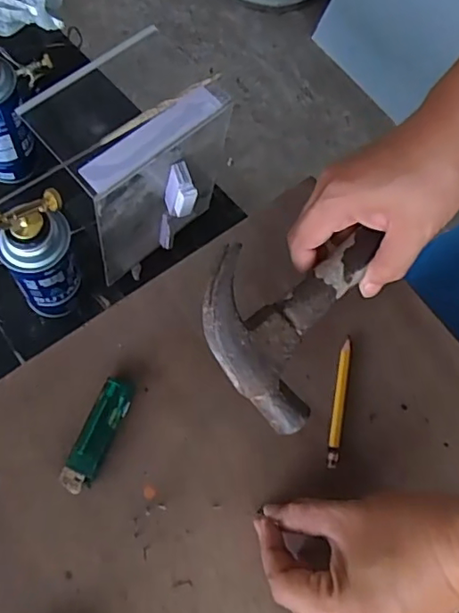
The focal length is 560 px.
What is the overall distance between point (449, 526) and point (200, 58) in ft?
4.467

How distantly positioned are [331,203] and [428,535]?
201 millimetres

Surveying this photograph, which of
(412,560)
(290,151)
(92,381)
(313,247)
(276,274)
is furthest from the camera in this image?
(290,151)

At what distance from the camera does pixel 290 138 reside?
141.4 cm

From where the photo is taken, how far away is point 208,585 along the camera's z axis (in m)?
0.416

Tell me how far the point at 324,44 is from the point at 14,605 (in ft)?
4.599

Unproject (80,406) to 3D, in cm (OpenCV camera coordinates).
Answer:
(-11.2, 7.3, 42.7)

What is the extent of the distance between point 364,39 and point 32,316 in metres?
1.183

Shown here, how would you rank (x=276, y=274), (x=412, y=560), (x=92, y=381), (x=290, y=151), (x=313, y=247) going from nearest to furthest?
(x=412, y=560), (x=313, y=247), (x=92, y=381), (x=276, y=274), (x=290, y=151)

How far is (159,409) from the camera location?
440 mm

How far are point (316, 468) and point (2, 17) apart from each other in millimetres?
688

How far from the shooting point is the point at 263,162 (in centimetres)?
138.2

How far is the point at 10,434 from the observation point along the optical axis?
41.7cm

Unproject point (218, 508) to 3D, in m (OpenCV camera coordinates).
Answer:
(-0.009, 0.142, 0.428)

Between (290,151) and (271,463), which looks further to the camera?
(290,151)

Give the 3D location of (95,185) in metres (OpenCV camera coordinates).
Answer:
(-0.110, -0.100, 0.450)

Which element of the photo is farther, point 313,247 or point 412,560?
point 313,247

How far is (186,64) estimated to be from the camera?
142.9 centimetres

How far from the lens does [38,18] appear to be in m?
0.725

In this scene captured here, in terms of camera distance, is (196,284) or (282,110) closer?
(196,284)

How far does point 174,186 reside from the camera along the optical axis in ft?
1.667

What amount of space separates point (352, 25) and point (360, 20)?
0.021 metres

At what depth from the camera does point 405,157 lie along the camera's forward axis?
0.362m
